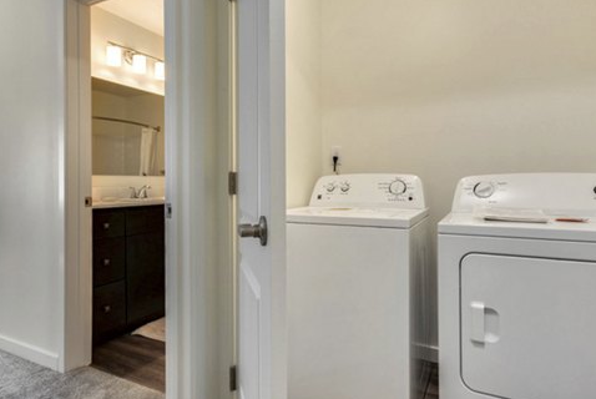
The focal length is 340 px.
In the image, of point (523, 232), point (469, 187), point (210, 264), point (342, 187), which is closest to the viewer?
point (523, 232)

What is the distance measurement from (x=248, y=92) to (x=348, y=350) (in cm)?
111

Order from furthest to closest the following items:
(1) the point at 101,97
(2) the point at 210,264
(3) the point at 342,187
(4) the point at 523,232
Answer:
1. (1) the point at 101,97
2. (3) the point at 342,187
3. (2) the point at 210,264
4. (4) the point at 523,232

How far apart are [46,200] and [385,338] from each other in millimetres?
1885

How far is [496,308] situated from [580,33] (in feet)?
4.85

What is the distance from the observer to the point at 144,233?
8.20ft

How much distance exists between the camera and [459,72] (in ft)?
6.26

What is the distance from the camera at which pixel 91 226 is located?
197cm

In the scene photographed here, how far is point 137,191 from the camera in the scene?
3020 mm

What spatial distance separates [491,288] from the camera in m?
1.12

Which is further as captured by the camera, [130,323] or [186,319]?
[130,323]

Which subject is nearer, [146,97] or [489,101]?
[489,101]

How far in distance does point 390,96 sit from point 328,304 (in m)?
1.32

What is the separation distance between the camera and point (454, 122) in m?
1.92

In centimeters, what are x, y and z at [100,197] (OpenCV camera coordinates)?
(-155, -1, 274)

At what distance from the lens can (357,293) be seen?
55.0 inches

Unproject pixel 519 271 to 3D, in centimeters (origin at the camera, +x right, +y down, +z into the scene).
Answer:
(72, 23, 109)

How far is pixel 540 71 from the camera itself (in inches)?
68.1

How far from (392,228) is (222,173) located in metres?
0.70

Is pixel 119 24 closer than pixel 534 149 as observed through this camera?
No

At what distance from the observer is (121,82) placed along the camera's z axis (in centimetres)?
275

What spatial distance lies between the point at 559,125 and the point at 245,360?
1829mm

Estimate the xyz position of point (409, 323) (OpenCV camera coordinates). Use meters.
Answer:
(0.44, 0.49, 1.33)
